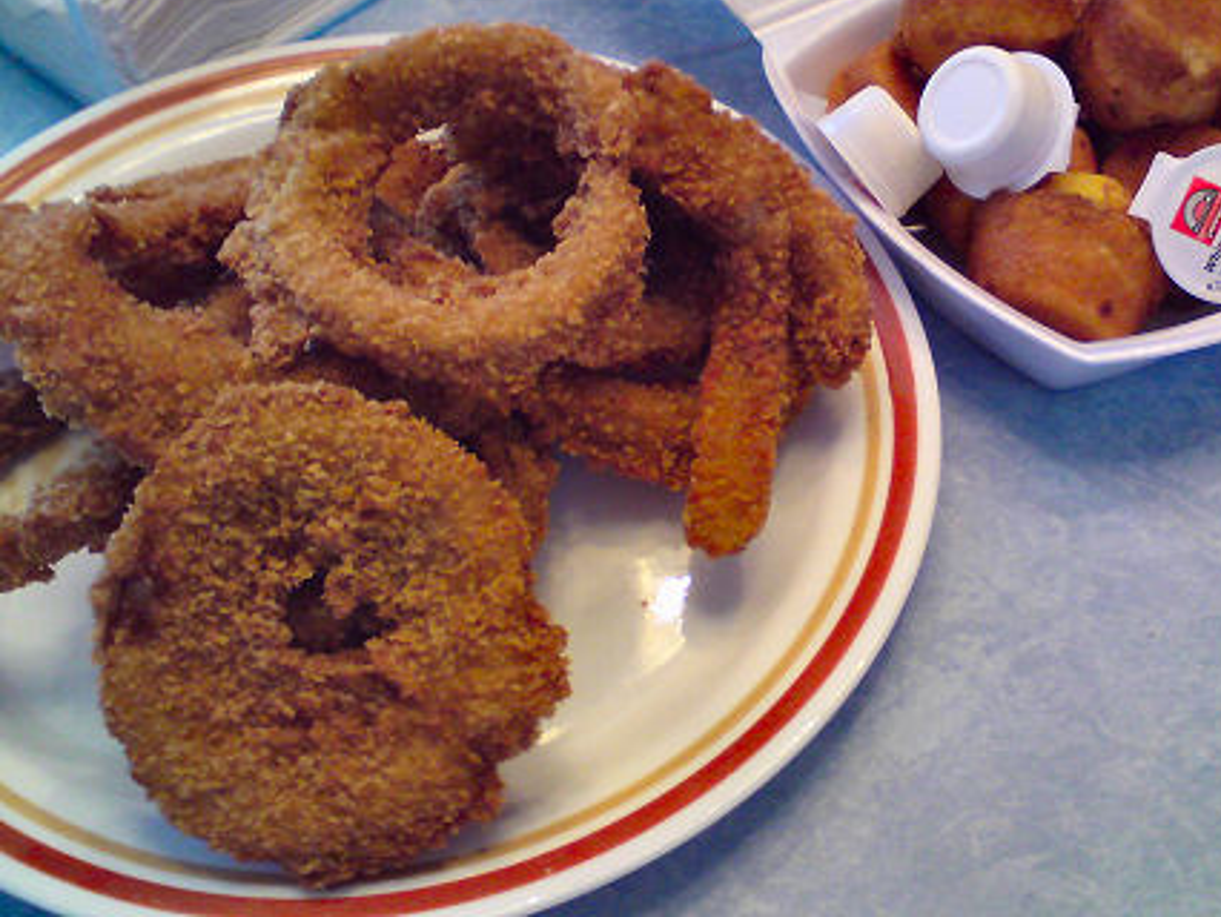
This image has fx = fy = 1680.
Query: How wide do my fingers need to spread to hold the breaded onion ring at pixel [325, 631]? In mm, please. No need to be exact.
Result: My estimate is 100 mm.
Query: How far is the breaded onion ring at pixel [325, 631] from where the picture was taken? In mm, please. No need to be exact.
Result: Close to 359 mm.
